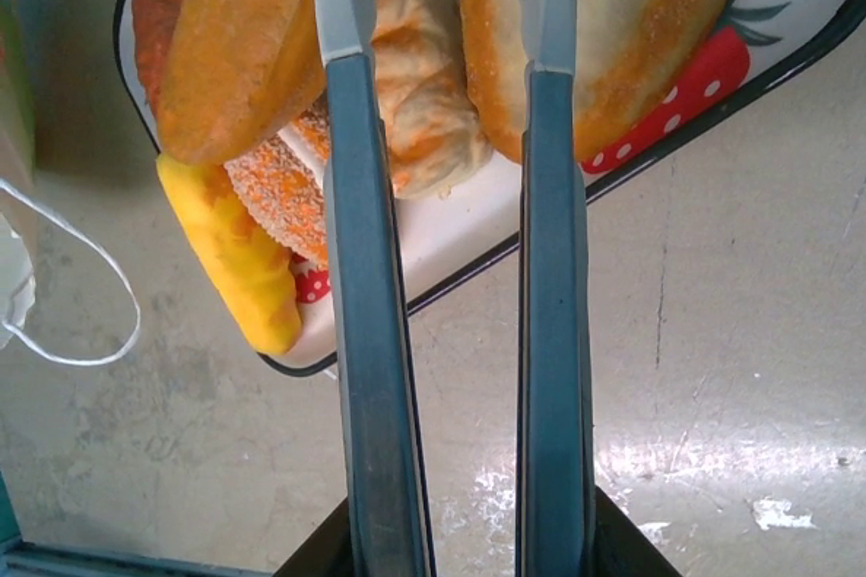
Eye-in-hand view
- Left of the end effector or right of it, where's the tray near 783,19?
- Right
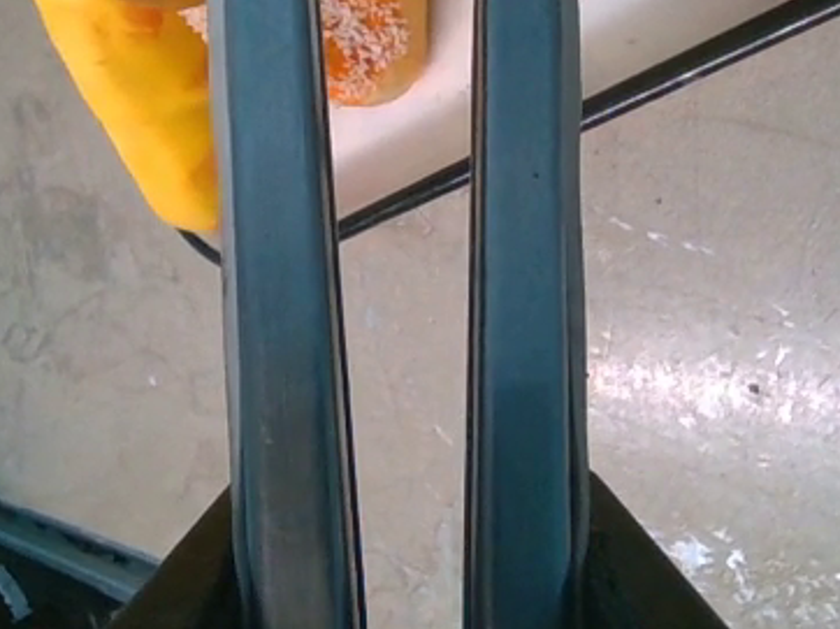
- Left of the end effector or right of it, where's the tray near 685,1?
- Right
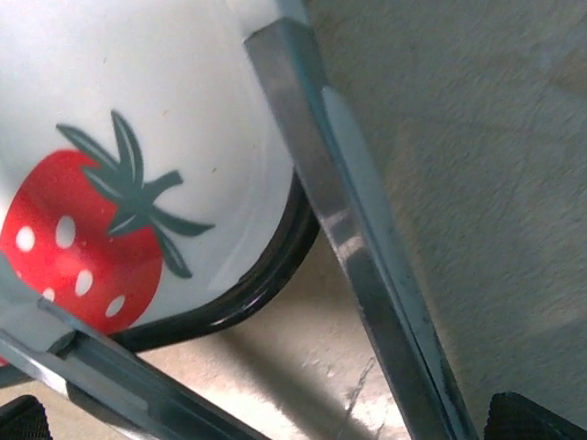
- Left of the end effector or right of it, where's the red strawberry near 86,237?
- Left
